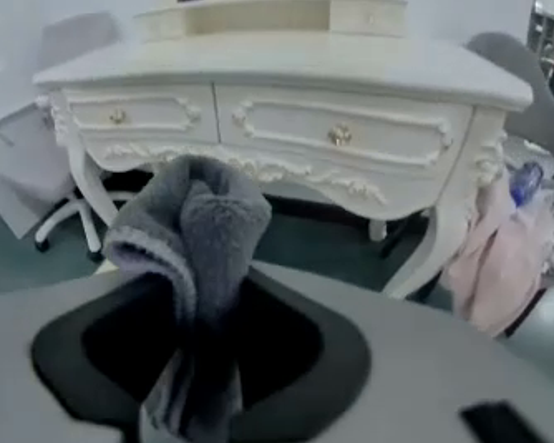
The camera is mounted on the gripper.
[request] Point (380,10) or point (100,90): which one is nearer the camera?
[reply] point (100,90)
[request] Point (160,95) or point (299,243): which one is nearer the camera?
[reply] point (160,95)
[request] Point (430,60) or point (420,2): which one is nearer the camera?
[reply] point (430,60)
